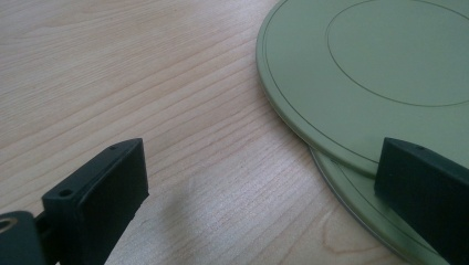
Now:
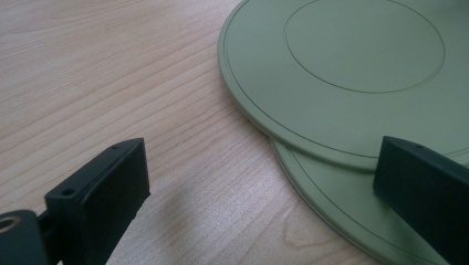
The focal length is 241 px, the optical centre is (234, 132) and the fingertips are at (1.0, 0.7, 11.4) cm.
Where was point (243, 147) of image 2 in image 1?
[280, 148]
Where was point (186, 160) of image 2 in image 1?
[221, 159]
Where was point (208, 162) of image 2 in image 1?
[244, 162]
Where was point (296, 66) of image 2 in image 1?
[336, 68]
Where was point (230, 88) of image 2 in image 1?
[265, 84]
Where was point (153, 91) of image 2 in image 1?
[186, 87]
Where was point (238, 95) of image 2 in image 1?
[272, 91]
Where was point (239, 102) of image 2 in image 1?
[272, 98]
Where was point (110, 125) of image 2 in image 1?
[144, 121]
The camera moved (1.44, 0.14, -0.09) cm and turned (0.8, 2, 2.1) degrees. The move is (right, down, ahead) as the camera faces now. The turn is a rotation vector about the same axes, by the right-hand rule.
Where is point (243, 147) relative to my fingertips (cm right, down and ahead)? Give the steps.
Match in image 1: (280, 148)
Lens distortion: small
Without the rotation = (280, 148) rotated by (-0.8, -2, -2.1) degrees = (272, 150)
Parallax in x = 272 - 243 = 29 px
Pixels from centre = 272 - 234 = 38 px
Depth = (focal length * move right - pixels from centre * move ahead) / parallax = (241 * 1.44 - 38 * (-0.09)) / 29 = (347.04 - (-3.42)) / 29 = 350.46 / 29 = 12.1 cm
Right of the camera = (x - centre x) * depth / focal length = (243 - 234) * 12.1 / 241 = 0.5 cm
Down from the camera = (y - centre y) * depth / focal length = (147 - 132) * 12.1 / 241 = 0.8 cm
From the fingertips = (right, down, depth) - fingertips = (0.5, 0.8, 12.1) - (1.0, 0.7, 11.4) = (-0.5, 0.1, 0.7) cm
Between the fingers? maybe
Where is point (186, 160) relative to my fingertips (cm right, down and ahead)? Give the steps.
Match in image 1: (221, 159)
Lens distortion: small
Without the rotation = (221, 159) rotated by (-0.8, -2, -2.1) degrees = (214, 163)
Parallax in x = 214 - 186 = 28 px
Pixels from centre = 214 - 234 = -20 px
Depth = (focal length * move right - pixels from centre * move ahead) / parallax = (241 * 1.44 - (-20) * (-0.09)) / 28 = (347.04 - 1.8) / 28 = 345.24 / 28 = 12.3 cm
Right of the camera = (x - centre x) * depth / focal length = (186 - 234) * 12.3 / 241 = -2.4 cm
Down from the camera = (y - centre y) * depth / focal length = (160 - 132) * 12.3 / 241 = 1.4 cm
From the fingertips = (right, down, depth) - fingertips = (-2.4, 1.4, 12.3) - (1.0, 0.7, 11.4) = (-3.4, 0.7, 0.9) cm
Between the fingers? maybe
